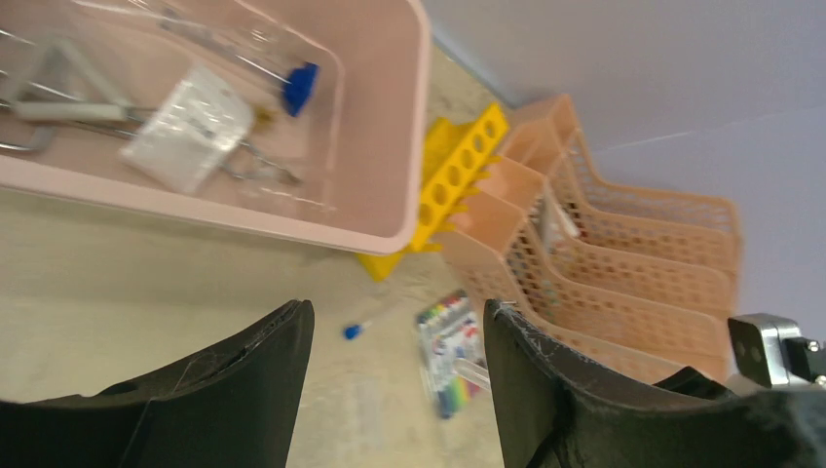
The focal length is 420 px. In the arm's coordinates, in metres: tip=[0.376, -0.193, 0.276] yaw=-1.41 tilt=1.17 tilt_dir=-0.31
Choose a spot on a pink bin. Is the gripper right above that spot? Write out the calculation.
Pink bin: at (354, 138)
Going straight down, the gripper lands at: (162, 299)
Offset right in the picture ≈ 0.111 m
Offset up in the picture ≈ 0.138 m
Picture right, in the arm's axes = (cos(yaw), sin(yaw)) = (cos(-1.41), sin(-1.41)) = (0.160, -0.987)
Picture up, in the arm's axes = (-sin(yaw), cos(yaw)) = (0.987, 0.160)
Move = offset right · picture right + offset up · picture up = 0.111 · (0.160, -0.987) + 0.138 · (0.987, 0.160) = (0.154, -0.087) m
Goal = tip + move = (0.376, -0.193) + (0.154, -0.087) = (0.530, -0.280) m
Length of the move = √(0.154² + (-0.087)²) = 0.177 m
Lined up (within 0.02 m)? 0.177 ≥ 0.02, so no
